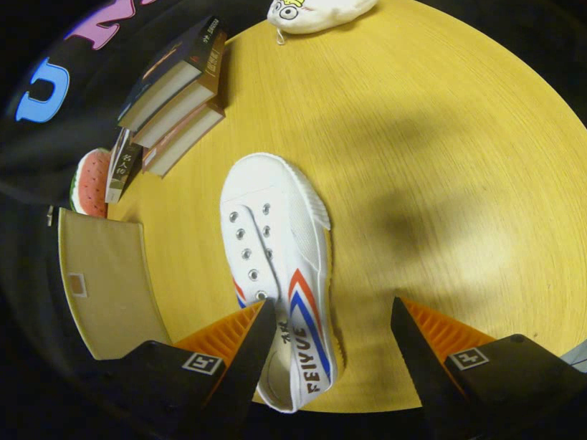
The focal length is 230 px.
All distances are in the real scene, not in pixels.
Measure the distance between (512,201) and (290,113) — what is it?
0.24 m

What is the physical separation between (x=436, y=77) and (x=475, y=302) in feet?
0.79

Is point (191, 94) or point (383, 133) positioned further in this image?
point (191, 94)

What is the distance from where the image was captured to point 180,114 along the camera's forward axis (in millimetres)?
282

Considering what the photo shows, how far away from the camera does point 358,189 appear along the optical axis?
0.19 m

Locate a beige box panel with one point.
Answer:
(105, 284)

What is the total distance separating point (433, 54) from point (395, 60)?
46 millimetres

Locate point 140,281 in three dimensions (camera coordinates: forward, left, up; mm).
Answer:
(342, 278, -123)

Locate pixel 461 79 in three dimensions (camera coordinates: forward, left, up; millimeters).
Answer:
(145, -156, 161)

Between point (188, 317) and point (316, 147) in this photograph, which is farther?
point (188, 317)

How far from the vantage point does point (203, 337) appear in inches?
3.90

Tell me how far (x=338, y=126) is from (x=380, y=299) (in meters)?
0.18

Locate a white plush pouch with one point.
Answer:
[323,1]

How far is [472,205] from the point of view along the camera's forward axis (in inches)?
5.43

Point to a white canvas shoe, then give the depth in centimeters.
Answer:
(280,233), 16.6 centimeters

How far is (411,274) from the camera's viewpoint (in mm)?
158

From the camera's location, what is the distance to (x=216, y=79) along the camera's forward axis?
0.882 ft

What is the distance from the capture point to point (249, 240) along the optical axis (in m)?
0.18

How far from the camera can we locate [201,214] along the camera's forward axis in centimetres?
29.2

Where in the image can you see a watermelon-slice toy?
(89,191)

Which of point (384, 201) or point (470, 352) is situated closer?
point (470, 352)

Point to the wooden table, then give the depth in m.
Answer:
(477, 161), 0.137 m
